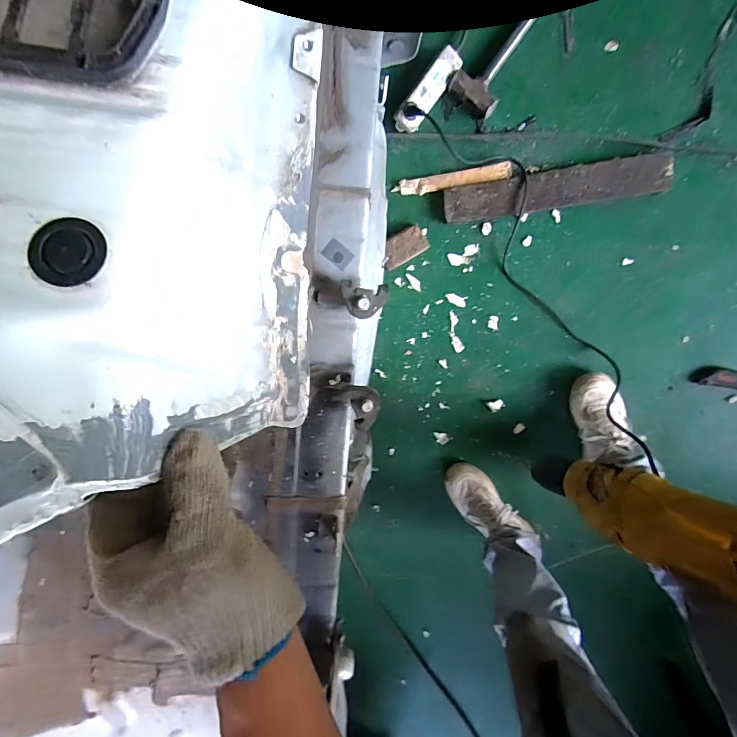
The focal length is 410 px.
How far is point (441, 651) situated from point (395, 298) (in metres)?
0.963

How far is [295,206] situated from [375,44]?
32.3 cm

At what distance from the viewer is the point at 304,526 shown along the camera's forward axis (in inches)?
21.93

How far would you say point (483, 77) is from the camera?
89.7 centimetres

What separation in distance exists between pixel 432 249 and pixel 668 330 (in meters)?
0.572

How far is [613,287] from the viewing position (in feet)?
3.062

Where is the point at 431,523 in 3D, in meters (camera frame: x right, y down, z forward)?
(0.167, 0.410, 1.075)

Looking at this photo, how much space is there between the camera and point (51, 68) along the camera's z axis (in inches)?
7.97

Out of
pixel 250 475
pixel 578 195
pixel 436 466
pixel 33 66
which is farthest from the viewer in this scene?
pixel 436 466

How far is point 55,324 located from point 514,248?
37.03 inches

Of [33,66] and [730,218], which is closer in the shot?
[33,66]

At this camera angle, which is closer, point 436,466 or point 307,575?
point 307,575

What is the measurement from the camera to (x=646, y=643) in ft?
3.279

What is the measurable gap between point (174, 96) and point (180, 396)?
0.519 feet

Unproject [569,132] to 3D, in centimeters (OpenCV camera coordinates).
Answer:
(45.4, -53.3, 92.0)

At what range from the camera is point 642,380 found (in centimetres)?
92.8

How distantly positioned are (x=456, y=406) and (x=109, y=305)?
88.5 centimetres

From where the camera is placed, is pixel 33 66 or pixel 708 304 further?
pixel 708 304

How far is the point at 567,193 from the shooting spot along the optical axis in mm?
892

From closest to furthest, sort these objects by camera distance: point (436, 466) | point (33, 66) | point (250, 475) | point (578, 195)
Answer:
point (33, 66) < point (250, 475) < point (578, 195) < point (436, 466)

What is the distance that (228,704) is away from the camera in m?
0.208

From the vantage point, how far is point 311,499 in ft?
1.808

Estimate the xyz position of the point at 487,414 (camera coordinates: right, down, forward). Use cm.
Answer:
(29.0, 11.3, 99.1)
